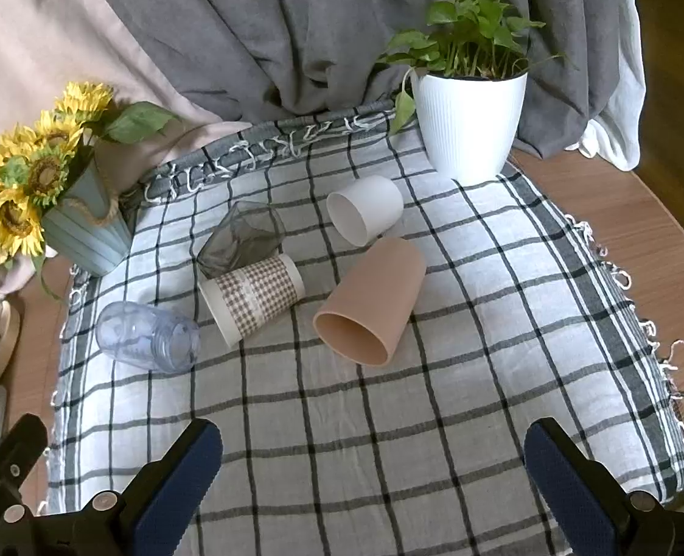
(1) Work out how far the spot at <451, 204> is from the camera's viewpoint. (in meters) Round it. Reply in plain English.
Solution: The estimated depth of the spot at <451, 204> from the camera is 0.45 meters.
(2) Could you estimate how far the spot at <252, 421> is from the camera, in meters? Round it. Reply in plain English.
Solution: The depth at the spot at <252, 421> is 0.33 meters.
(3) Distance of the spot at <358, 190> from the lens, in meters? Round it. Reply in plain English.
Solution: From the viewpoint of this photo, the spot at <358, 190> is 0.39 meters away.
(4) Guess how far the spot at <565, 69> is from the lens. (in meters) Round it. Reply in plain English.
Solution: In camera coordinates, the spot at <565, 69> has a depth of 0.37 meters.
